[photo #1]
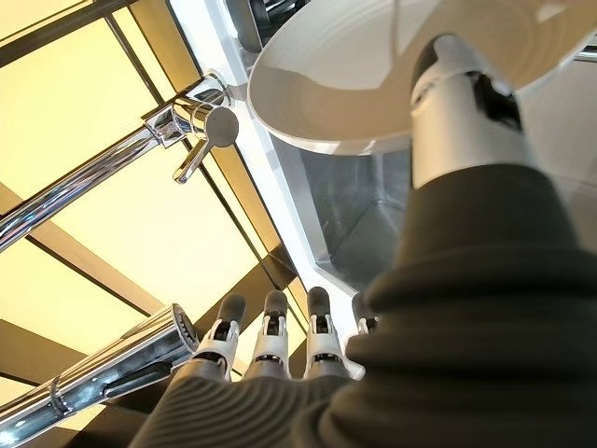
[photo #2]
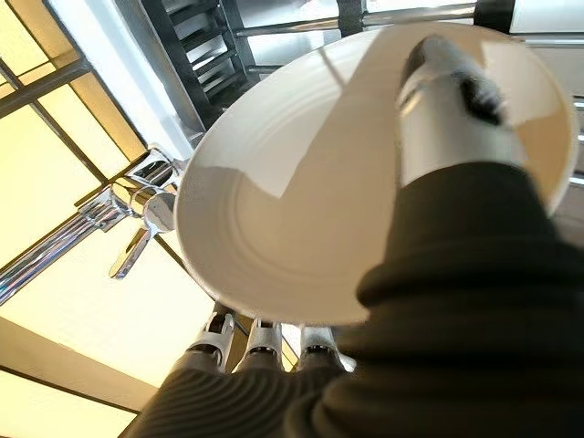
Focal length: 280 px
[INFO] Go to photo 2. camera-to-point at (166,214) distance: 27.3 centimetres
